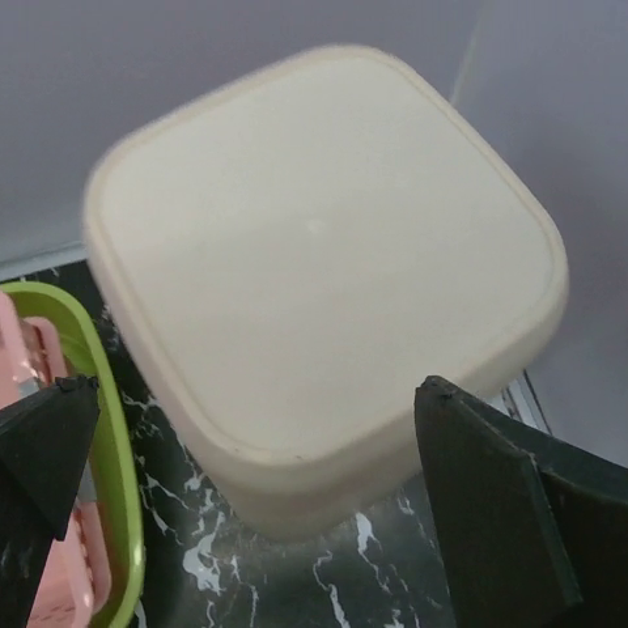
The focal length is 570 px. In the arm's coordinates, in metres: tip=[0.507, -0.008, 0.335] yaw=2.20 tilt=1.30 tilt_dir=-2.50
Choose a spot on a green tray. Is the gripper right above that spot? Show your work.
Green tray: at (42, 300)
Where the gripper would land: (266, 436)
Gap right in the image ≈ -0.184 m
Gap up in the image ≈ 0.150 m
Image right, in the arm's axes = (cos(yaw), sin(yaw)) = (cos(2.20), sin(2.20)) = (-0.589, 0.808)
Image up, in the arm's axes = (-sin(yaw), cos(yaw)) = (-0.808, -0.589)
Move = gap right × image right + gap up × image up = -0.184 × (-0.589, 0.808) + 0.150 × (-0.808, -0.589) = (-0.013, -0.237) m
Goal = tip + move = (0.507, -0.008) + (-0.013, -0.237) = (0.494, -0.245) m
Length of the move = √((-0.013)² + (-0.237)²) = 0.237 m
Lined up (within 0.02 m)? 0.237 ≥ 0.02, so no
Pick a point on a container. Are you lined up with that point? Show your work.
Container: at (327, 251)
Where the gripper would land: (266, 436)
Gap right in the image ≈ 0.025 m
Gap up in the image ≈ 0.075 m
Image right, in the arm's axes = (cos(yaw), sin(yaw)) = (cos(2.20), sin(2.20)) = (-0.589, 0.808)
Image up, in the arm's axes = (-sin(yaw), cos(yaw)) = (-0.808, -0.589)
Move = gap right × image right + gap up × image up = 0.025 × (-0.589, 0.808) + 0.075 × (-0.808, -0.589) = (-0.075, -0.024) m
Goal = tip + move = (0.507, -0.008) + (-0.075, -0.024) = (0.432, -0.032) m
Length of the move = √((-0.075)² + (-0.024)²) = 0.079 m
Lined up (within 0.02 m)? 0.079 ≥ 0.02, so no
